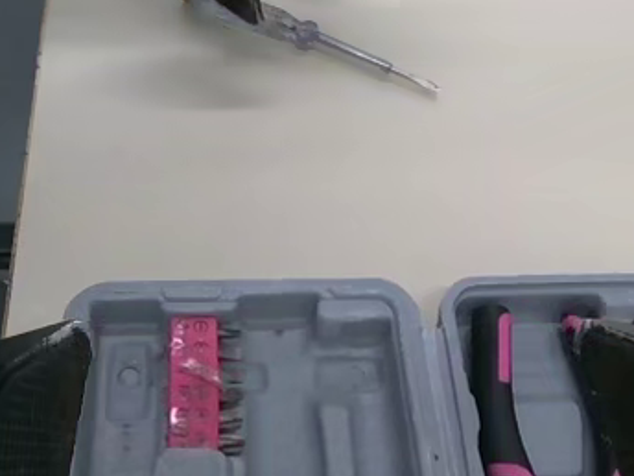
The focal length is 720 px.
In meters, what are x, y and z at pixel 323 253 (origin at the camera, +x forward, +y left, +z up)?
(0.276, -0.002, -0.006)

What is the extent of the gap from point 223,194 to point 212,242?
0.077ft

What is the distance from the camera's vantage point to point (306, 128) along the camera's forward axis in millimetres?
311

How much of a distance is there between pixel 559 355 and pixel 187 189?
0.153m

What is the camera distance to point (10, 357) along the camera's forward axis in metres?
0.076

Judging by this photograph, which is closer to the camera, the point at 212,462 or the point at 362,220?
the point at 212,462

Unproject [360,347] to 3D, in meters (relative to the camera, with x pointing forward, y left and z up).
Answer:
(0.244, -0.015, -0.038)

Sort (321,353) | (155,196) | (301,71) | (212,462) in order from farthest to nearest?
(301,71), (155,196), (321,353), (212,462)

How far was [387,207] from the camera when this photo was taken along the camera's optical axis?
0.292m

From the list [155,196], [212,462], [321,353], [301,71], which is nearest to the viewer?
[212,462]

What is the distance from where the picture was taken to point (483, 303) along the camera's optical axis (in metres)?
0.255

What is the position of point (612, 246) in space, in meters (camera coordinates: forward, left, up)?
(0.293, -0.119, -0.004)

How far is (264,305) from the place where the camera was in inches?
9.74

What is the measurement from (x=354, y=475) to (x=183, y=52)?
0.206 metres

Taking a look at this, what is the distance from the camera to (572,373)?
24.8 cm

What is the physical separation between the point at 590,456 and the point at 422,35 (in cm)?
20.8

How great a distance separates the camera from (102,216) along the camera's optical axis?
0.278 metres

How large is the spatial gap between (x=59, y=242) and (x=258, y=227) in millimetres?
76

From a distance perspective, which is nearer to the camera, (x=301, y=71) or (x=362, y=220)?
(x=362, y=220)

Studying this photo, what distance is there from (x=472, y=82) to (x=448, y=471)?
0.189m

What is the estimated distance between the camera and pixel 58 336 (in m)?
0.089

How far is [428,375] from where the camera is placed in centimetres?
23.5

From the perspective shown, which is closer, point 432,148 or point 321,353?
point 321,353
